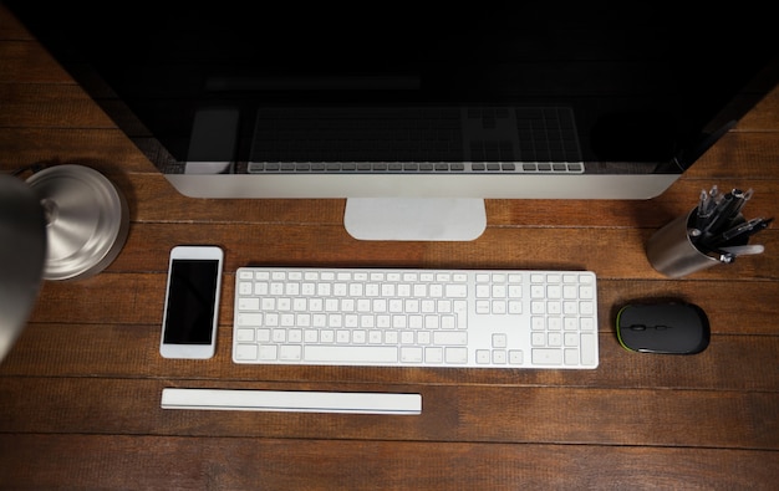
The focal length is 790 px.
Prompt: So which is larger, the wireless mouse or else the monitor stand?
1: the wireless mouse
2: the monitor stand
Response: 2

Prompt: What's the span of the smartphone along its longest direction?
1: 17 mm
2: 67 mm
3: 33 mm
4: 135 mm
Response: 4

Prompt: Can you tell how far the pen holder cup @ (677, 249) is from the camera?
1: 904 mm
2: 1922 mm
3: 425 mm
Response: 1

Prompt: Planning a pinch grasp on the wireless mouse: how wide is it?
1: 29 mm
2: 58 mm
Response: 2

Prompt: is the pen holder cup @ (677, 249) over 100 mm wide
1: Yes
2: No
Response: 2

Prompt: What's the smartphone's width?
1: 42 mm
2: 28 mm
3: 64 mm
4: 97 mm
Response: 3

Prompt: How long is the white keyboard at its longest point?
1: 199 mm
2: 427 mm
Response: 2

